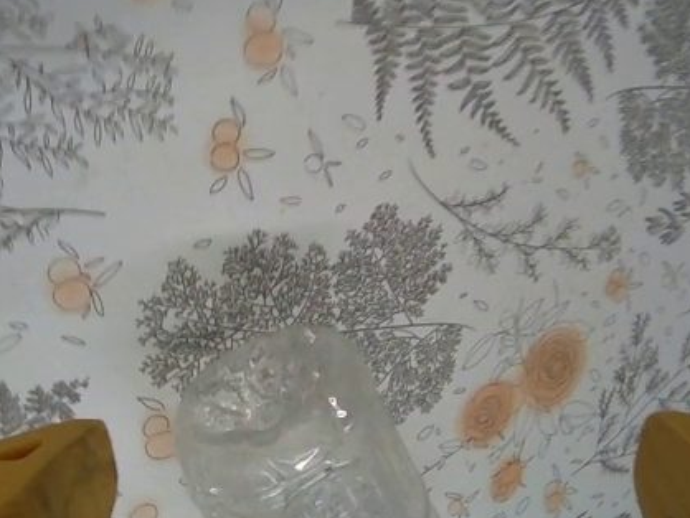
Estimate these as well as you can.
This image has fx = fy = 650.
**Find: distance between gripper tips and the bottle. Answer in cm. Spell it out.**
nine centimetres

